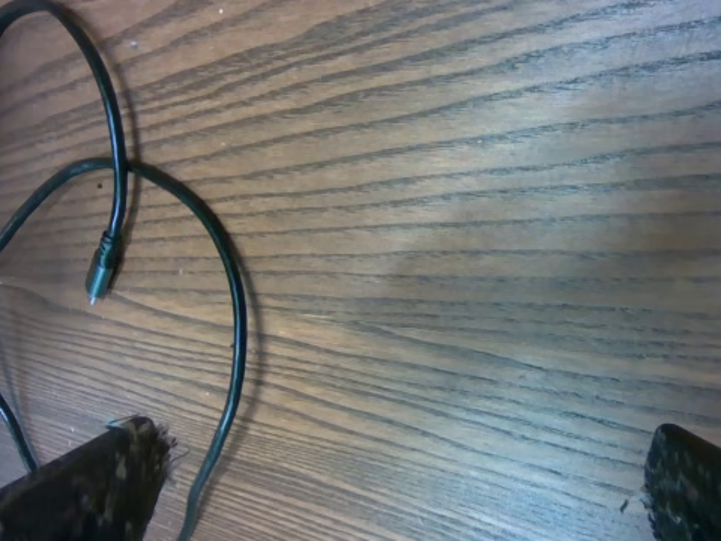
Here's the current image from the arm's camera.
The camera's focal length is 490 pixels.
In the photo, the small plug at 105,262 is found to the left of the gripper.
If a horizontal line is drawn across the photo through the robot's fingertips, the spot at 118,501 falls below it.
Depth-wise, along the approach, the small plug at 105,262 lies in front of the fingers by 128 mm.
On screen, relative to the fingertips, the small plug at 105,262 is higher.
